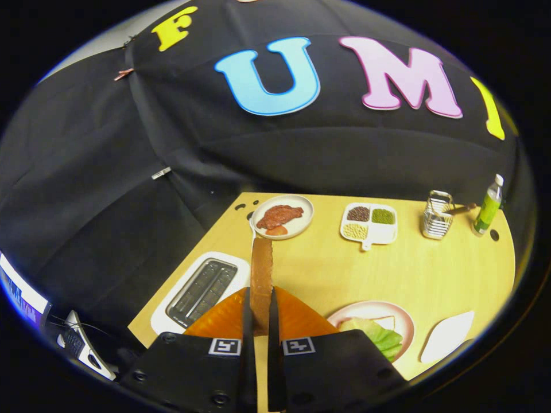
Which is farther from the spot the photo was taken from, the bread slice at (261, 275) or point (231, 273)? Point (231, 273)
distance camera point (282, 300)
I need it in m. 0.113 meters
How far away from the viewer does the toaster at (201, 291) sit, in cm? 24.9 centimeters
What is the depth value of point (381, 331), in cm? 21.7 centimeters
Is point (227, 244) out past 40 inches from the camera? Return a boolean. False
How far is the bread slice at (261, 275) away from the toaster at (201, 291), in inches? 7.5 inches
